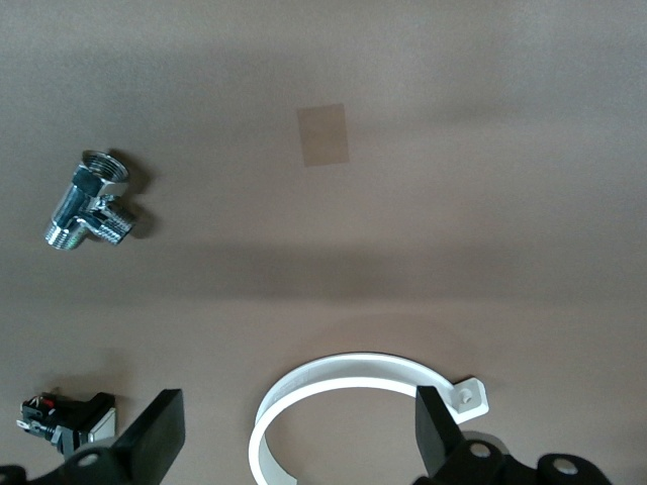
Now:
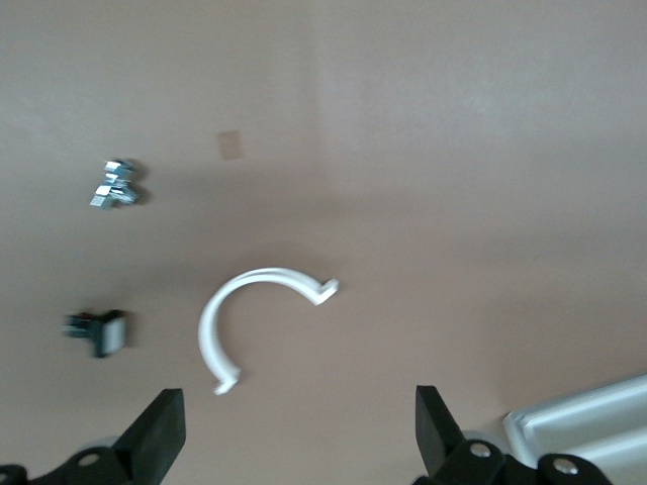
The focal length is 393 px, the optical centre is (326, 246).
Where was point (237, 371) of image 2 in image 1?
[291, 481]
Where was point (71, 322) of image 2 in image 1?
[28, 415]
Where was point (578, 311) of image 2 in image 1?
out of view
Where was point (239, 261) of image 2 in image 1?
[315, 338]
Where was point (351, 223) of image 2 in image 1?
[530, 293]
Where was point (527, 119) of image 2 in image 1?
out of view
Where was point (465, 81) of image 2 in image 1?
out of view
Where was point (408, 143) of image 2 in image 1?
out of view
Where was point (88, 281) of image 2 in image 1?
[53, 351]
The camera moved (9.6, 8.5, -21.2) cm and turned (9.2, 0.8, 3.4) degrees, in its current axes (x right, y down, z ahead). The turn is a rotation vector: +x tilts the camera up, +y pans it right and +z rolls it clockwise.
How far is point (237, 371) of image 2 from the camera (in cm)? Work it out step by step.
Match in image 1: (291, 481)
Lens distortion: small
Without the rotation = (291, 481) rotated by (-9.2, -0.8, -3.4) degrees = (299, 579)
Parallax in y = 579 - 371 = 208 px
Pixels from centre = 579 - 246 = 333 px
Depth = (focal length · move down - pixels from centre · move ahead) / parallax = (393 · 8.5 - 333 · (-21.2)) / 208 = (3340.5 - (-7059.6)) / 208 = 10400.1 / 208 = 50.0 cm
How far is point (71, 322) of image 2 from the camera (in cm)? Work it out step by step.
Match in image 1: (28, 415)
Lens distortion: small
Without the rotation = (28, 415) rotated by (-9.2, -0.8, -3.4) degrees = (4, 519)
Parallax in y = 519 - 322 = 197 px
Pixels from centre = 519 - 246 = 273 px
Depth = (focal length · move down - pixels from centre · move ahead) / parallax = (393 · 8.5 - 273 · (-21.2)) / 197 = (3340.5 - (-5787.6)) / 197 = 9128.1 / 197 = 46.3 cm
